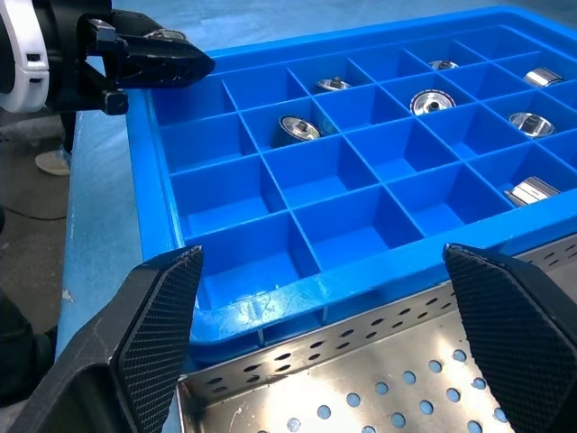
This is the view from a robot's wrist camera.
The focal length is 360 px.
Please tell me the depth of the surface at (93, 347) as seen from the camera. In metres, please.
0.060 meters

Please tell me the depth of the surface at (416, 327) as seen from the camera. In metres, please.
0.193 meters

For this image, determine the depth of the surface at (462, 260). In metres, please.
0.095 meters

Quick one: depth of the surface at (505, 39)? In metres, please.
0.318 meters

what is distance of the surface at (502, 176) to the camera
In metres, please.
0.238 meters

